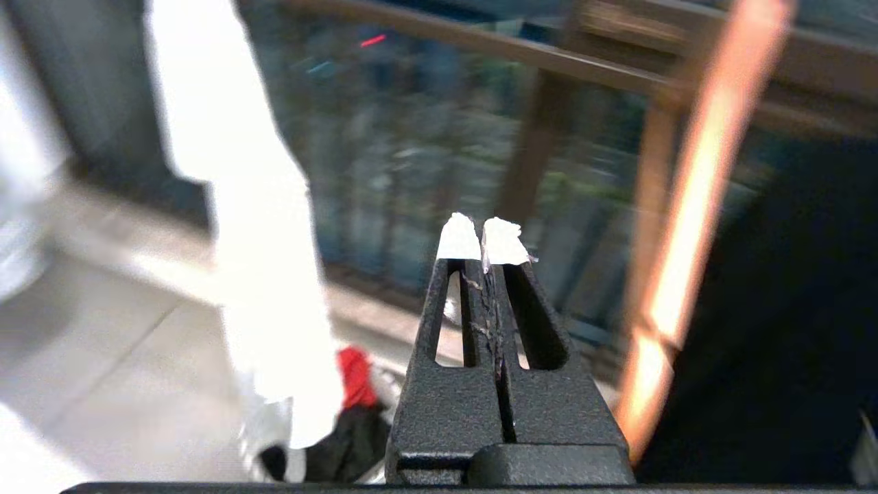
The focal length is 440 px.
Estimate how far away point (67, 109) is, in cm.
133.0
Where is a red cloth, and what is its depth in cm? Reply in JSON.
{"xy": [352, 357], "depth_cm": 109.5}
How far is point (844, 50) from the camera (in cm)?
65.0
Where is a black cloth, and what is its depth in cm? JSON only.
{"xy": [348, 451], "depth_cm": 94.3}
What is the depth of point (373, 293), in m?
1.295
